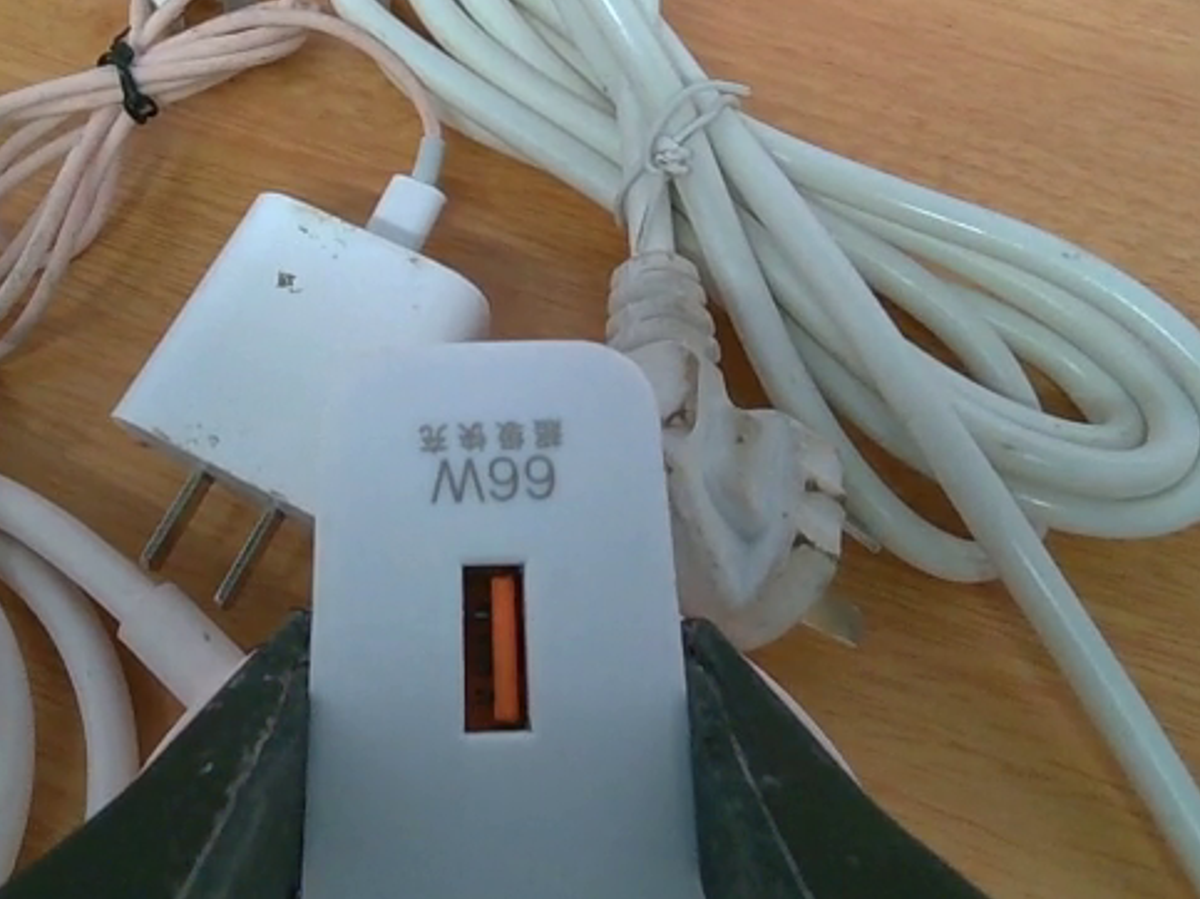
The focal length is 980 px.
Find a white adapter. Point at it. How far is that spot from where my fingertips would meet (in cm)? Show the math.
Where the fingertips would meet: at (503, 679), depth ≈ 9.5 cm
White adapter: at (500, 751), depth ≈ 7.0 cm
Ahead = object depth - fingertip depth = 7.0 - 9.5 = -2.5 cm
Right of the fingertips ≈ 0.0 cm
Down from the fingertips ≈ -0.4 cm
Distance = √(ahead² + right² + down²) = √((-2.5)² + 0.0² + (-0.4)²) = 2.5 cm
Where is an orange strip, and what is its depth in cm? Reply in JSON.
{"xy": [500, 597], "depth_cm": 7.5}
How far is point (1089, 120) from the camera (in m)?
0.184
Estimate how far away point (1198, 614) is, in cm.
14.8
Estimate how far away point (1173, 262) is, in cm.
17.2
